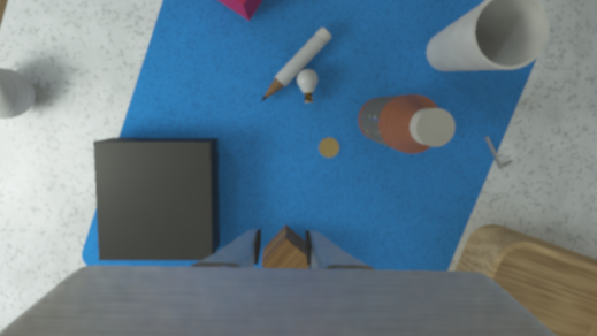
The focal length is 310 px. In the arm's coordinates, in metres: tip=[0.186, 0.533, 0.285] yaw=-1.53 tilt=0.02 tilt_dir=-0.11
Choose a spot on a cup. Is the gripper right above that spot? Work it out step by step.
Cup: at (497, 33)
Going straight down, the gripper lands at: (283, 157)
Offset right in the image: about 0.215 m
Offset up in the image: about 0.139 m
Image right, in the arm's axes = (cos(yaw), sin(yaw)) = (cos(-1.53), sin(-1.53)) = (0.041, -0.999)
Image up, in the arm's axes = (-sin(yaw), cos(yaw)) = (0.999, 0.041)
Move = offset right * image right + offset up * image up = 0.215 * (0.041, -0.999) + 0.139 * (0.999, 0.041) = (0.148, -0.209) m
New position = tip + move = (0.186, 0.533) + (0.148, -0.209) = (0.334, 0.324) m
Length of the move = sqrt(0.148^2 + (-0.209)^2) = 0.256 m
Lined up (within 0.02 m)? 0.256 >= 0.02, so no
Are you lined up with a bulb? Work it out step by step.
Bulb: at (307, 83)
Going straight down, the gripper lands at: (283, 157)
Offset right in the image: about 0.026 m
Offset up in the image: about 0.088 m
Image right, in the arm's axes = (cos(yaw), sin(yaw)) = (cos(-1.53), sin(-1.53)) = (0.041, -0.999)
Image up, in the arm's axes = (-sin(yaw), cos(yaw)) = (0.999, 0.041)
Move = offset right * image right + offset up * image up = 0.026 * (0.041, -0.999) + 0.088 * (0.999, 0.041) = (0.089, -0.022) m
New position = tip + move = (0.186, 0.533) + (0.089, -0.022) = (0.275, 0.511) m
Length of the move = sqrt(0.089^2 + (-0.022)^2) = 0.092 m
Lined up (within 0.02 m)? 0.092 >= 0.02, so no
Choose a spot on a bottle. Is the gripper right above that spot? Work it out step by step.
Bottle: at (406, 122)
Going straight down, the gripper lands at: (283, 157)
Offset right in the image: about 0.101 m
Offset up in the image: about 0.051 m
Image right, in the arm's axes = (cos(yaw), sin(yaw)) = (cos(-1.53), sin(-1.53)) = (0.041, -0.999)
Image up, in the arm's axes = (-sin(yaw), cos(yaw)) = (0.999, 0.041)
Move = offset right * image right + offset up * image up = 0.101 * (0.041, -0.999) + 0.051 * (0.999, 0.041) = (0.055, -0.099) m
New position = tip + move = (0.186, 0.533) + (0.055, -0.099) = (0.241, 0.434) m
Length of the move = sqrt(0.055^2 + (-0.099)^2) = 0.113 m
Lined up (within 0.02 m)? 0.113 >= 0.02, so no
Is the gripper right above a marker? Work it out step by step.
Marker: at (298, 61)
Going straight down, the gripper lands at: (283, 157)
Offset right in the image: about 0.015 m
Offset up in the image: about 0.113 m
Image right, in the arm's axes = (cos(yaw), sin(yaw)) = (cos(-1.53), sin(-1.53)) = (0.041, -0.999)
Image up, in the arm's axes = (-sin(yaw), cos(yaw)) = (0.999, 0.041)
Move = offset right * image right + offset up * image up = 0.015 * (0.041, -0.999) + 0.113 * (0.999, 0.041) = (0.114, -0.010) m
New position = tip + move = (0.186, 0.533) + (0.114, -0.010) = (0.300, 0.523) m
Length of the move = sqrt(0.114^2 + (-0.010)^2) = 0.114 m
Lined up (within 0.02 m)? 0.114 >= 0.02, so no
